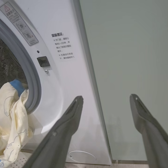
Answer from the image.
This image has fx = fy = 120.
the surface at 21,61 camera range ... 29cm
camera-to-surface at 141,12 distance ... 16cm
the surface at 117,14 depth from viewpoint ... 17cm
deeper of the surface at 124,144 and the surface at 83,21 ... the surface at 124,144
the surface at 81,29 observed depth ... 20cm
the surface at 63,30 z distance from camera ... 20cm
